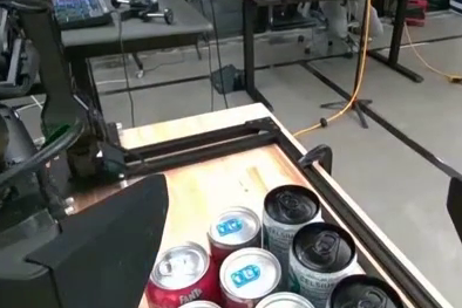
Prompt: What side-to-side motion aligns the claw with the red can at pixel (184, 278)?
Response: Around 9.5cm to the left.

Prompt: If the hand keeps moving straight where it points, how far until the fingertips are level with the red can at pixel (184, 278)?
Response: Roughly 16.2cm.

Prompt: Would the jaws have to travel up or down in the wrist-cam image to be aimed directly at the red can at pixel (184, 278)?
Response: Down, as the camera sees it.

